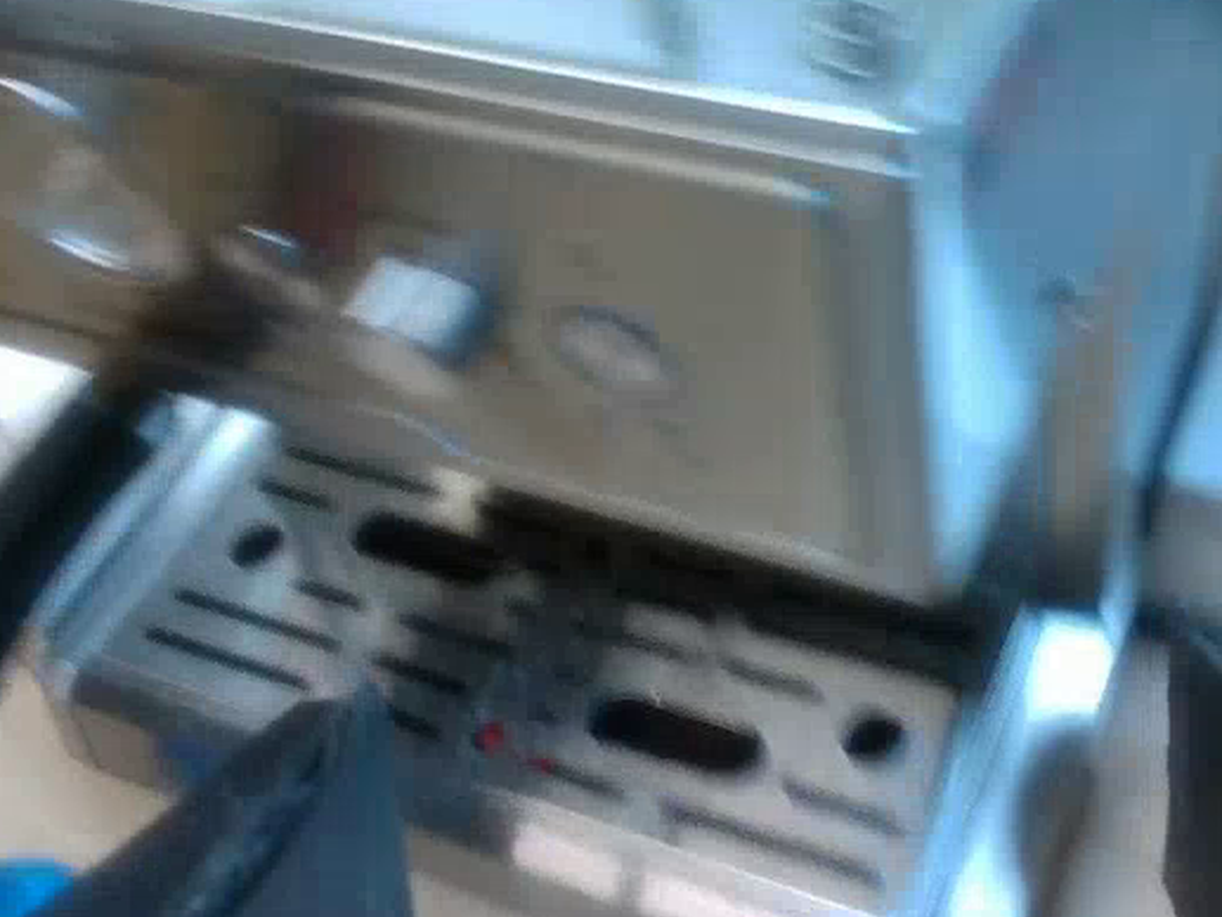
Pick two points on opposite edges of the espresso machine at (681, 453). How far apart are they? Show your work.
Real size ≈ 28.6 cm
Edges: (53, 453), (1159, 453)
Apparent size = 1159 − 53 = 1106 px
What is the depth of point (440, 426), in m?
0.254
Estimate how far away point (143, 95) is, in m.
0.218
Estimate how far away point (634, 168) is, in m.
0.185
